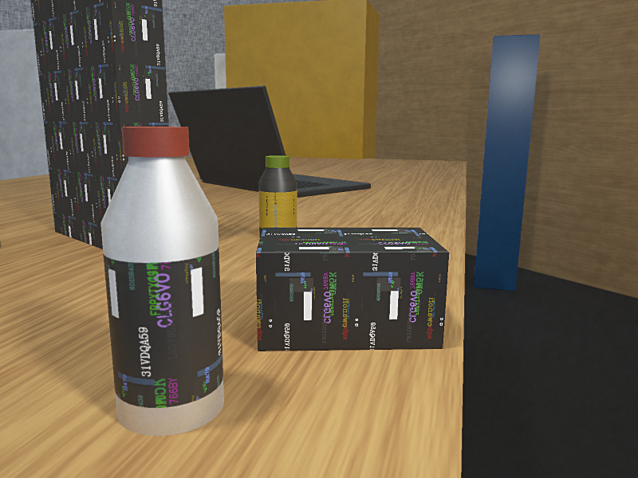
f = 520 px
[request] what's the gap in depth from the point at (1, 455) to the bottle at (277, 194)
Answer in a sentence.
[reply] Subtracting the depth of the point at (1, 455) from that of the bottle at (277, 194) gives 407 mm.
[request] Tell me the distance from the viewpoint to the point at (232, 82). Answer in a sentence.
[reply] In camera coordinates, the point at (232, 82) has a depth of 2147 mm.
[request] How do the point at (329, 71) and the point at (264, 398) compare, which is closer to the camera? Answer in a sentence.
[reply] In the comparison between the point at (329, 71) and the point at (264, 398), the closer to the camera is the point at (264, 398).
[request] Find the depth of the laptop at (240, 139). Answer in a sentence.
[reply] Seen from the camera, the laptop at (240, 139) lies at a depth of 1056 mm.
